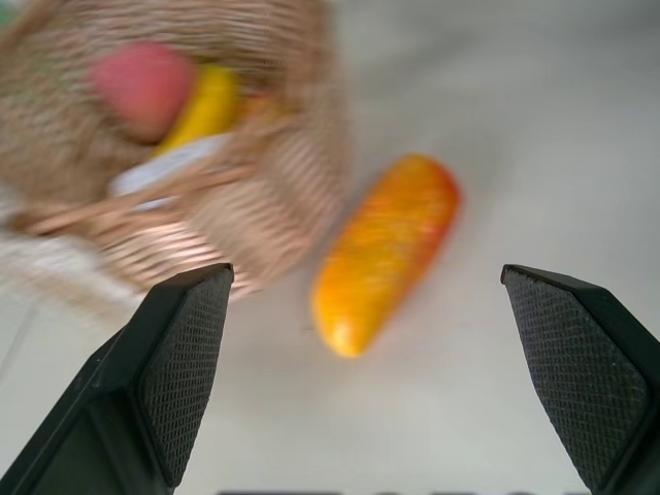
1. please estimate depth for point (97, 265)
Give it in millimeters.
171 millimeters
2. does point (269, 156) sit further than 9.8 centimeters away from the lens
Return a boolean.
True
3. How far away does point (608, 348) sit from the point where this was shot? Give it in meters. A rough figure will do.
0.07 meters
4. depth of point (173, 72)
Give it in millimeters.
255 millimeters
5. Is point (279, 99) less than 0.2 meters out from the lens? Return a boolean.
True
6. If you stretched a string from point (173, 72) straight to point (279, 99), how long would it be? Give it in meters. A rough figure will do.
0.13 meters
